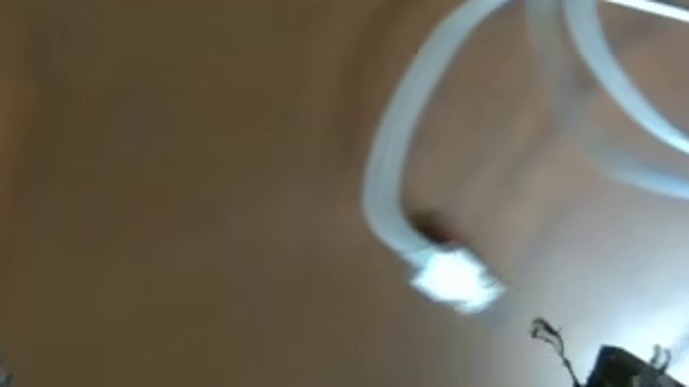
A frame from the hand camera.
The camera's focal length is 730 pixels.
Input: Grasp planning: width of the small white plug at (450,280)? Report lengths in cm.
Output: 2.6 centimeters
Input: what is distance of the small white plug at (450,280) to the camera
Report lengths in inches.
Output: 9.3 inches
